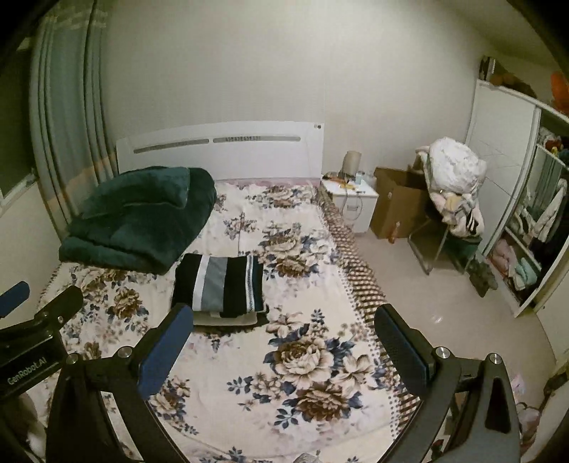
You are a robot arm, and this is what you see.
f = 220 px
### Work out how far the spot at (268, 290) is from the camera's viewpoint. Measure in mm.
About 850 mm

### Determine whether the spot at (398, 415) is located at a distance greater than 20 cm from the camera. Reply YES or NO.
YES

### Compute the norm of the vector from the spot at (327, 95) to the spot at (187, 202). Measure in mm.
About 1308 mm

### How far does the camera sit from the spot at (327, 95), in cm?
About 140.0 cm

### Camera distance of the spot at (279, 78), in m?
About 1.288 m

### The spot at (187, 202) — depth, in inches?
About 44.4 in

